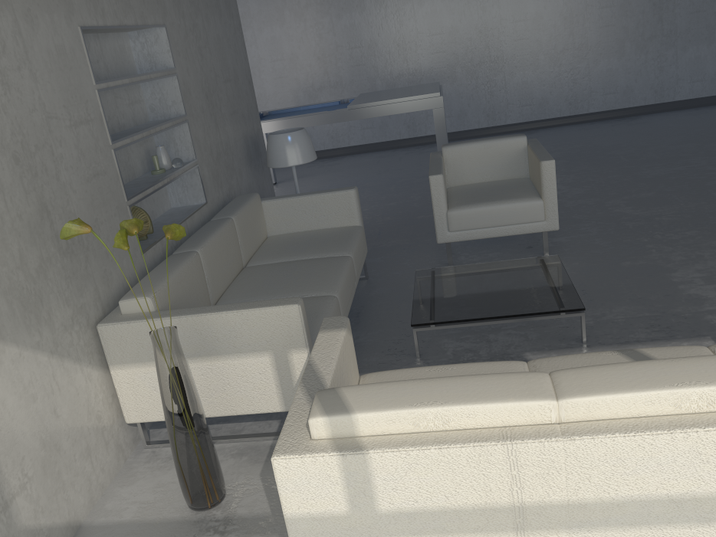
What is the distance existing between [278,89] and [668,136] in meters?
4.63

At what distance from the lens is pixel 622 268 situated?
3842 mm

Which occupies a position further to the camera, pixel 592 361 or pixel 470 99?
pixel 470 99

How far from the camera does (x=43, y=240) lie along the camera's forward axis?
2357mm

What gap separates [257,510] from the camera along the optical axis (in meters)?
2.32

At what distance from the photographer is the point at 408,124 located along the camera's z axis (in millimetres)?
8667

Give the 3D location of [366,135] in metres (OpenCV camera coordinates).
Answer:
(0.10, -1.72, 8.78)

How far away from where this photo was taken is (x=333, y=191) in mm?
4161

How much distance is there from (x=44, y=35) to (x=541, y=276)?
244 cm

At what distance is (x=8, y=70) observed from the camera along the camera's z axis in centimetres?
227

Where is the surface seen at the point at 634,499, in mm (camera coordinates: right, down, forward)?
(604, 504, 1489)

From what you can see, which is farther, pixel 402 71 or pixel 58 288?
pixel 402 71

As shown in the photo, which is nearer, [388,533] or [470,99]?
[388,533]

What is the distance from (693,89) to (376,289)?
6.05m

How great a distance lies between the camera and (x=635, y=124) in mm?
7816

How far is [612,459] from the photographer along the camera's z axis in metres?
1.46

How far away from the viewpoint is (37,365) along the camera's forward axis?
226 centimetres

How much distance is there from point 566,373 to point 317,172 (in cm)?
669

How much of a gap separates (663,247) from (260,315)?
2701 millimetres

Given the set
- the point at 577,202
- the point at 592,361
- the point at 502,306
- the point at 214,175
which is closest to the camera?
the point at 592,361

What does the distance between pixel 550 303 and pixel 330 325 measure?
1.30 metres

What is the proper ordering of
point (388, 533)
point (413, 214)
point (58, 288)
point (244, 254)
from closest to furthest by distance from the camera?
point (388, 533)
point (58, 288)
point (244, 254)
point (413, 214)

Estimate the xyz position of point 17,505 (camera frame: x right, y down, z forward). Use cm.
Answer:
(-105, 73, 208)
